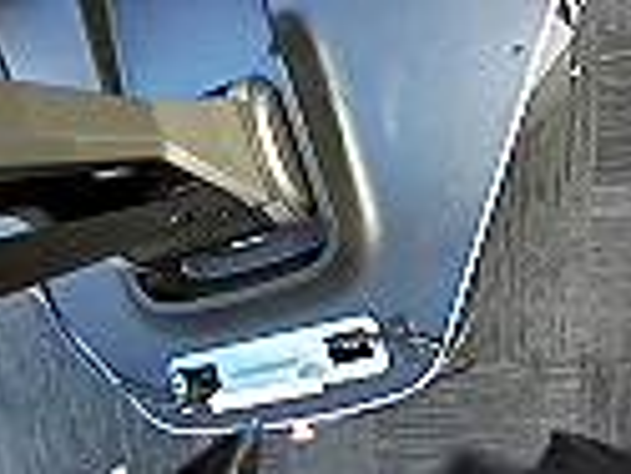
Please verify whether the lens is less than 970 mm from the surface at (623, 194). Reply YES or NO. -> YES
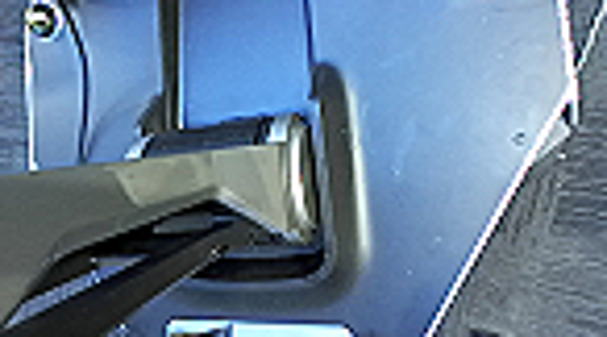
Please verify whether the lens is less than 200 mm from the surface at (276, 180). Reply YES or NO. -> NO
